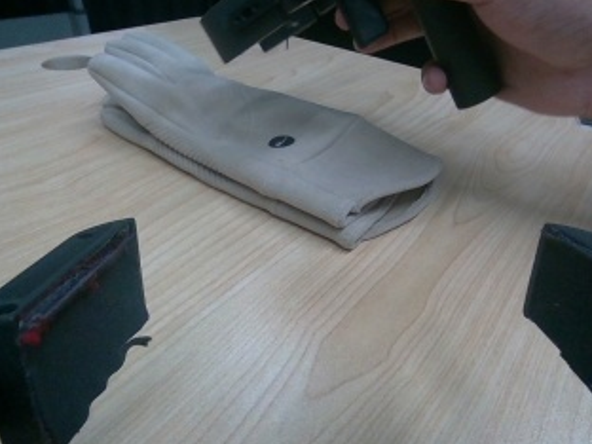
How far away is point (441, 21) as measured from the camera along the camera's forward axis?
0.203 metres

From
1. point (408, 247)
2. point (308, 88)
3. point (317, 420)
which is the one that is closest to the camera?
point (317, 420)

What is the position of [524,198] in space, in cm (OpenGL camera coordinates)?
(13.7, 1.4, -24.6)

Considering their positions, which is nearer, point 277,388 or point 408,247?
point 277,388

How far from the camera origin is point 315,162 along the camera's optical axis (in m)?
0.223

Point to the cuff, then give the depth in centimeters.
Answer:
[388, 198], 22.4 centimeters

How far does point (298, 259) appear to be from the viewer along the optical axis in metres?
0.193

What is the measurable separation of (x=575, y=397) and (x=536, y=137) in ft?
0.761

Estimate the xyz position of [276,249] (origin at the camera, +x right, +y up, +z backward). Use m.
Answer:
(-0.009, -0.013, -0.197)

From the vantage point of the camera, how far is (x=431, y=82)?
218 mm

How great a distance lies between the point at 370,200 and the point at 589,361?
13.1cm

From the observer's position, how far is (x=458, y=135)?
31.1 centimetres

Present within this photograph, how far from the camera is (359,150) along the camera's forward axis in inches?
9.17

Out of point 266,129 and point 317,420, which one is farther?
point 266,129

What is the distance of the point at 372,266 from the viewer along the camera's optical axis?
19.1 cm

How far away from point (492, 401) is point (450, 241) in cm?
8.7

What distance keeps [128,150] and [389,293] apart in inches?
7.50

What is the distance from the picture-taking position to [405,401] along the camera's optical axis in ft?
0.451
